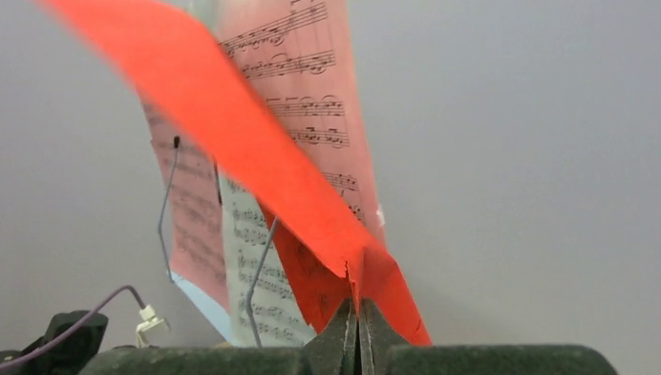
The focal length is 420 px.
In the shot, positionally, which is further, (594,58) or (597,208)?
(597,208)

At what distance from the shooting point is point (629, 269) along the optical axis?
478 millimetres

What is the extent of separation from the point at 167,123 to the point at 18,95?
0.455 meters

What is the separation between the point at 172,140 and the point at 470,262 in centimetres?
50.4

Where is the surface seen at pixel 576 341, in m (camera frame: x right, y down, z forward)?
(0.351, 0.219, 0.554)

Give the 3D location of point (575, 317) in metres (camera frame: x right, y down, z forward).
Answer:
(0.346, 0.183, 0.550)

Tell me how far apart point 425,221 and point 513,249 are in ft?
0.599

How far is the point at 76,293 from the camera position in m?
0.886

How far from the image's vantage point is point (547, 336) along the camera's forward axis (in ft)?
1.949

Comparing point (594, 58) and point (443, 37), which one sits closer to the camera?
point (594, 58)

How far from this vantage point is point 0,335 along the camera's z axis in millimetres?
834

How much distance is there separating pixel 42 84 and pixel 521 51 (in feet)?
2.608

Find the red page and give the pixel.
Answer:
[239,129]

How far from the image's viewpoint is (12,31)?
736 mm

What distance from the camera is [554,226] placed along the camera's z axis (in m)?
0.553

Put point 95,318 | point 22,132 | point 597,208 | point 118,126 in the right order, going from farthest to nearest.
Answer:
1. point 118,126
2. point 22,132
3. point 95,318
4. point 597,208

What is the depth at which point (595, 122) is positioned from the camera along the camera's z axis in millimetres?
482

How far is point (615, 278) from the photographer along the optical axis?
49.5 centimetres
